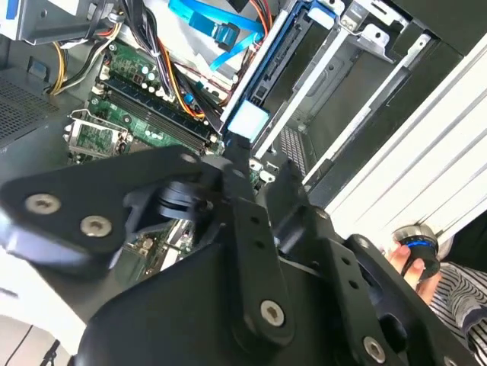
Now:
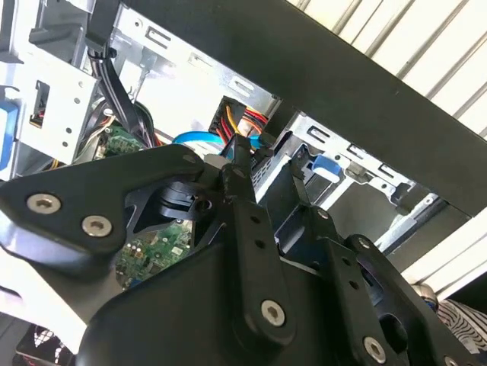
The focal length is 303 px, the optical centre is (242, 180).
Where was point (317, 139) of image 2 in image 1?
out of view
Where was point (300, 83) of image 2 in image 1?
out of view
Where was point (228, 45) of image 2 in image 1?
out of view
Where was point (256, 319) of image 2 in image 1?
on the gripper
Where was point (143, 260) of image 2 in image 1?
hidden
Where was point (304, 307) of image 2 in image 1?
on the gripper
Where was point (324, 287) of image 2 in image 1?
on the gripper
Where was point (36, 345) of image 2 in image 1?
hidden
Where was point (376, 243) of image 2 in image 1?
[370, 99]
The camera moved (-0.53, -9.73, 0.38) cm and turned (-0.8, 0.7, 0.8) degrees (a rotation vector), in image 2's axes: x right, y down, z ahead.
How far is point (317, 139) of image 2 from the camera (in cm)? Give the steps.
Same point in image 1: out of view, so can't triangulate
Depth by eye ≈ 15.9 cm
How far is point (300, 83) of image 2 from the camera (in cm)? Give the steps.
Same point in image 1: out of view, so can't triangulate
Depth by eye ≈ 14.0 cm
